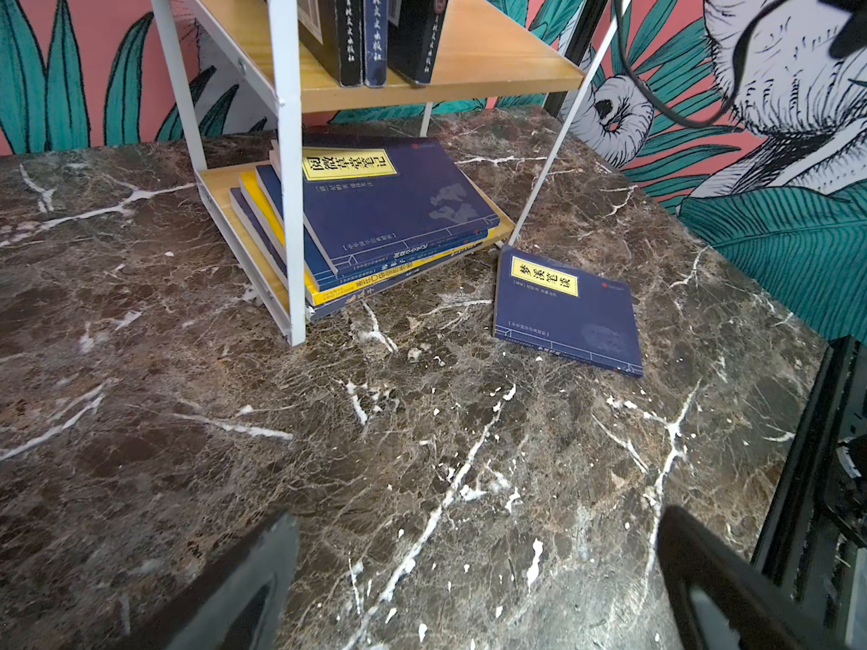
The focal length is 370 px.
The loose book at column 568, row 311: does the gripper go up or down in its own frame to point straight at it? Down.
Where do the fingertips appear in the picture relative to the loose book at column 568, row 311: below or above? Below.
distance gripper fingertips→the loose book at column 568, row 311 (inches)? 15 inches.
